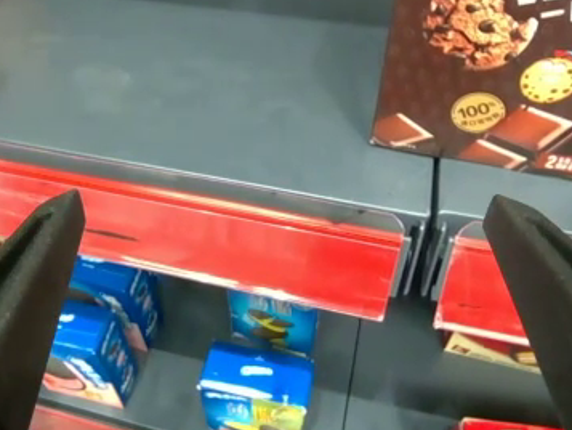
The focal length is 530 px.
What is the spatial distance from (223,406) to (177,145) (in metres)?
0.33

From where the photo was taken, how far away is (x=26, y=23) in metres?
0.31

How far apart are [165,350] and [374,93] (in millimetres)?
454

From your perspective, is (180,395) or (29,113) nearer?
(29,113)

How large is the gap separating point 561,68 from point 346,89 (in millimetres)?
104

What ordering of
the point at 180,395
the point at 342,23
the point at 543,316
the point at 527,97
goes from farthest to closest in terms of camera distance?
the point at 180,395, the point at 342,23, the point at 527,97, the point at 543,316

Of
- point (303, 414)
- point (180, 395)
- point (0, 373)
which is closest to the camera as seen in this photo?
point (0, 373)

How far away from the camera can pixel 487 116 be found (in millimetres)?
212

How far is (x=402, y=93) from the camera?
0.21m

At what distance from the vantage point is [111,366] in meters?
0.52

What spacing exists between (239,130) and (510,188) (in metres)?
0.12

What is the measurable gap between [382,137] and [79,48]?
0.18 meters

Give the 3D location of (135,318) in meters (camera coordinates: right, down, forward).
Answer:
(-0.162, 0.111, 0.551)

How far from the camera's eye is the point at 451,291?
0.22m

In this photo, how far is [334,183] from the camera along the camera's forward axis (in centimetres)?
22.6

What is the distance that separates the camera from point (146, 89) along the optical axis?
0.27 metres

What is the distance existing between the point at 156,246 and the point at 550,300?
17.8 centimetres

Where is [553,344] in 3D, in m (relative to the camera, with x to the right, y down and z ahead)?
(0.049, 0.024, 0.099)

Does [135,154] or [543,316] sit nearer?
[543,316]

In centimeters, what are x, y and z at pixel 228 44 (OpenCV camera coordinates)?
(-3.3, -9.7, 29.6)

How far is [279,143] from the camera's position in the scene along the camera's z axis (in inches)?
9.53

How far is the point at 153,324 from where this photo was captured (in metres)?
0.60

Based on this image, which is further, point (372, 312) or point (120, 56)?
point (120, 56)
